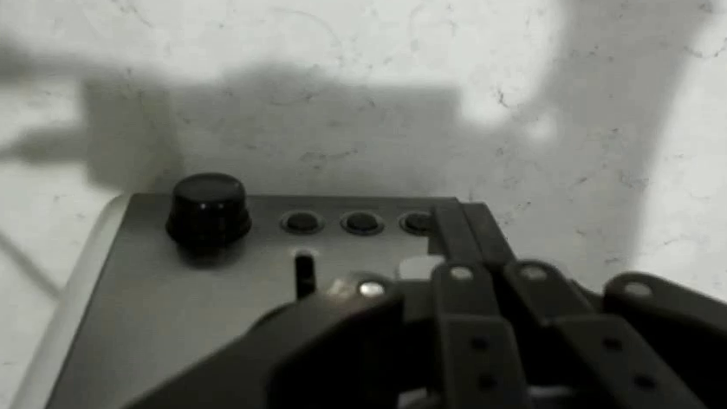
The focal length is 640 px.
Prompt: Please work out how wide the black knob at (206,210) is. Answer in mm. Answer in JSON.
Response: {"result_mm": 27}

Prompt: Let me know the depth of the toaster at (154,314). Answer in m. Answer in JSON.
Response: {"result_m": 0.187}

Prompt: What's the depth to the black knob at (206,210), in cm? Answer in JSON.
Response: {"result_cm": 21.2}

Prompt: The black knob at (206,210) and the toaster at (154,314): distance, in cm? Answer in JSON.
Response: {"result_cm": 4.0}

